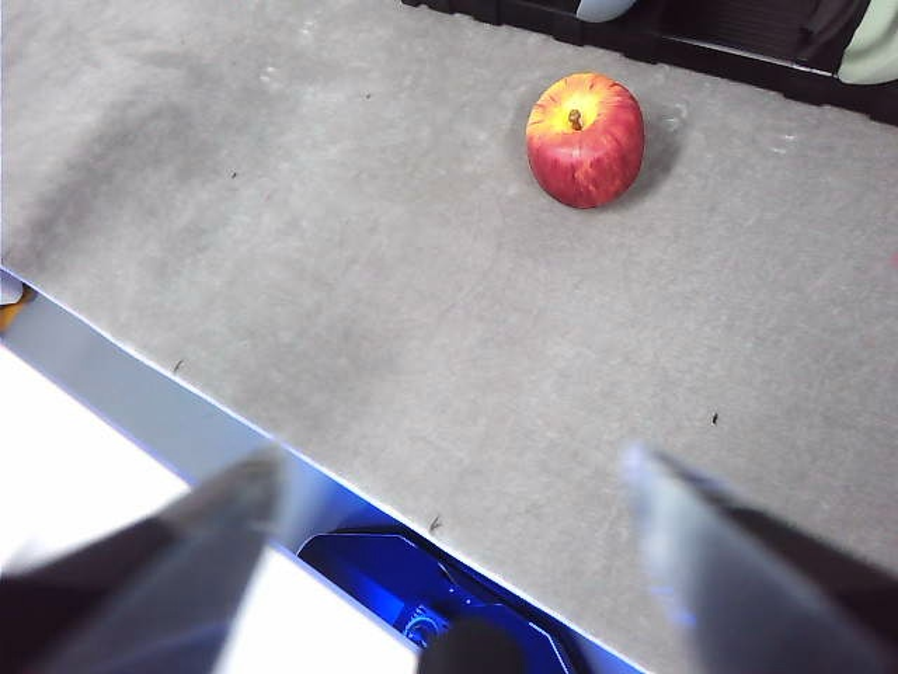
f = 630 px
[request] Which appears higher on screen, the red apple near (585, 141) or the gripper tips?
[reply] the red apple near (585, 141)
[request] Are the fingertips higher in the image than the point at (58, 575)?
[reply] yes
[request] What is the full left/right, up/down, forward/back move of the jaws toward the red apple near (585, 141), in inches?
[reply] right 2.8 / up 1.8 / forward 10.0
